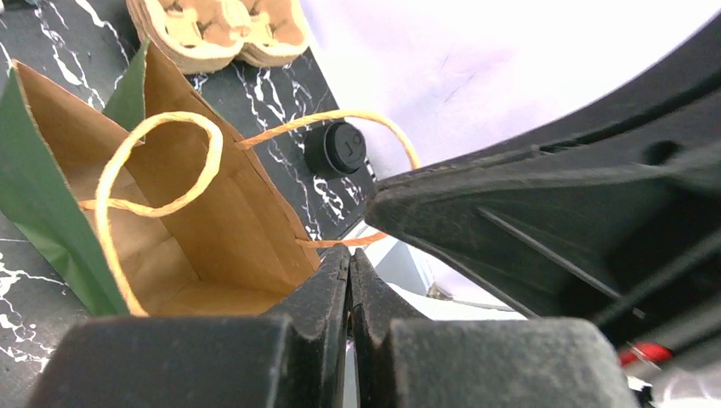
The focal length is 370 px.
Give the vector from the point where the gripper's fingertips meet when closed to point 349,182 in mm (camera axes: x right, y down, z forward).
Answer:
(-6, -63, 509)

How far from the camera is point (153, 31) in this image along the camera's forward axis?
36.4cm

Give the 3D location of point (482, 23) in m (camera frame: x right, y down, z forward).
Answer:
(0.177, -0.253, 0.501)

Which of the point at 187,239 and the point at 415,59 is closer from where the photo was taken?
the point at 187,239

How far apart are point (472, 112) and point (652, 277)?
0.515m

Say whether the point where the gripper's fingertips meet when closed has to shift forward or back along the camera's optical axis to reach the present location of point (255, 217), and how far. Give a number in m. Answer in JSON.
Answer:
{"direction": "forward", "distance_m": 0.123}

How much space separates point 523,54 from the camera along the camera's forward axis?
495mm

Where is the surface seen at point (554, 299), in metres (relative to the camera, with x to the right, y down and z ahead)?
(0.070, 0.032, 0.128)

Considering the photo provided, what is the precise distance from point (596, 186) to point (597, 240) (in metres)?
0.021

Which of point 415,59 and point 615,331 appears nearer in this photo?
point 615,331

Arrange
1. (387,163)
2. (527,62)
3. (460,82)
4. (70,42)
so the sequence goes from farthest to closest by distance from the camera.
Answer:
(387,163), (460,82), (527,62), (70,42)

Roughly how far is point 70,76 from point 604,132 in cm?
46.6

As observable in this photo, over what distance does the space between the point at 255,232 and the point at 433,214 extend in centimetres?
19.6

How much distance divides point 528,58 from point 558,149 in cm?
46.4

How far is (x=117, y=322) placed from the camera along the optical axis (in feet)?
0.109

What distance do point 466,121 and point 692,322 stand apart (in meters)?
0.532

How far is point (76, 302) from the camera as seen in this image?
1.194 feet

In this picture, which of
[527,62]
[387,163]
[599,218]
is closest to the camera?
[599,218]

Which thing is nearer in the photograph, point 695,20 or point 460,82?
point 695,20

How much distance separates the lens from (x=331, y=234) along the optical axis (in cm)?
61.8

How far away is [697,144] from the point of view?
84 millimetres

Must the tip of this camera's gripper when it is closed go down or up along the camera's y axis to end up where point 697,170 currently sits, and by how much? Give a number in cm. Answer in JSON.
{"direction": "up", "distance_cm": 2.6}

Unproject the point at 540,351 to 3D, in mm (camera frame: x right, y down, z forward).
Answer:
(16, 12, 31)

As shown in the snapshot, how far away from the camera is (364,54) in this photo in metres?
0.622

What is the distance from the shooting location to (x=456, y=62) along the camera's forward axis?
54.9 centimetres

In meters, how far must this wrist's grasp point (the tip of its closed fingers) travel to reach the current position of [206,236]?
0.252

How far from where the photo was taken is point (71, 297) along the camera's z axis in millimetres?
361
